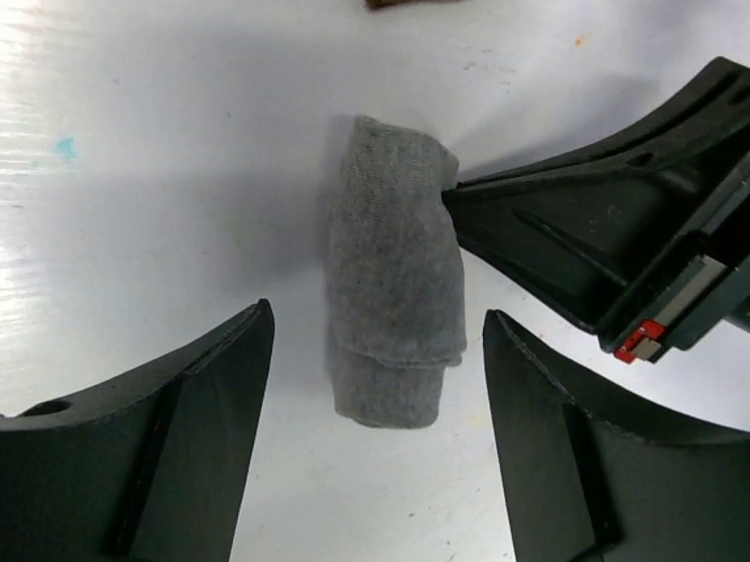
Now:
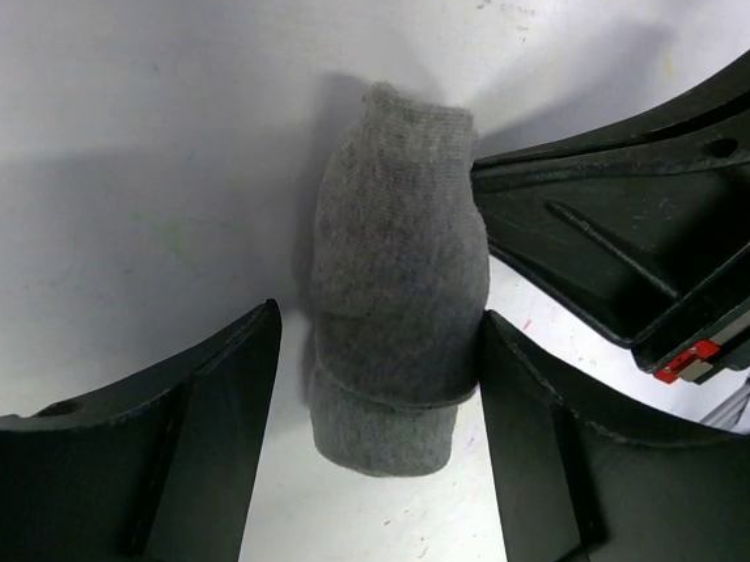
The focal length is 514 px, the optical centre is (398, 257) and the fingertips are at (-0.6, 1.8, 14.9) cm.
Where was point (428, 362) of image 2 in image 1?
[403, 322]
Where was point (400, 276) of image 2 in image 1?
[377, 250]
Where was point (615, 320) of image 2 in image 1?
[582, 309]
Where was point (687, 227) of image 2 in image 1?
[630, 229]
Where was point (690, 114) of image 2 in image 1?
[629, 139]
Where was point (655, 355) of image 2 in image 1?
[612, 337]
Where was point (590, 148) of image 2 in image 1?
[547, 168]
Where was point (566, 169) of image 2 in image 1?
[525, 183]
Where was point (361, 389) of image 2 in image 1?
[358, 347]
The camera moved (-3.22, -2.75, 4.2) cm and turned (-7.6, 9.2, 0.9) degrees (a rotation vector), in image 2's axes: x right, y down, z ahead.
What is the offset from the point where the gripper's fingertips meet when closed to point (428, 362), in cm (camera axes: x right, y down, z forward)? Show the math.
In image 1: (403, 322)
Lens distortion: small
Corrected for the turn = (403, 322) rotated by (7.6, -9.2, -0.9) degrees = (321, 254)
Parallax in y = 254 - 362 = -108 px
Pixels from centre = 254 - 257 = -3 px
Depth = (focal length · move down - pixels from centre · move ahead) / parallax = (514 · (-2.75) - (-3) · 4.2) / (-108) = (-1413.5 - (-12.6)) / (-108) = -1400.9 / (-108) = 13.0 cm
Right of the camera = (x - centre x) · depth / focal length = (428 - 398) · 13.0 / 514 = 0.8 cm
Down from the camera = (y - centre y) · depth / focal length = (362 - 257) · 13.0 / 514 = 2.7 cm
From the fingertips = (right, down, depth) - fingertips = (0.8, 2.7, 13.0) - (-0.6, 1.8, 14.9) = (1.4, 0.9, -1.9) cm
If I closed now, would that point be between the fingertips? yes
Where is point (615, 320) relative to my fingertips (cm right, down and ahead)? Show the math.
In image 1: (582, 309)
Lens distortion: small
Corrected for the turn = (582, 309) rotated by (7.6, -9.2, -0.9) degrees = (493, 238)
Parallax in x = 493 - 615 = -122 px
Pixels from centre = 493 - 398 = 95 px
Depth = (focal length · move right - pixels from centre · move ahead) / parallax = (514 · (-3.22) - 95 · 4.2) / (-122) = (-1655.08 - 399) / (-122) = -2054.08 / (-122) = 16.8 cm
Right of the camera = (x - centre x) · depth / focal length = (615 - 398) · 16.8 / 514 = 7.1 cm
Down from the camera = (y - centre y) · depth / focal length = (320 - 257) · 16.8 / 514 = 2.1 cm
From the fingertips = (right, down, depth) - fingertips = (7.1, 2.1, 16.8) - (-0.6, 1.8, 14.9) = (7.7, 0.3, 1.9) cm
If I closed now, would that point be between the fingertips? no
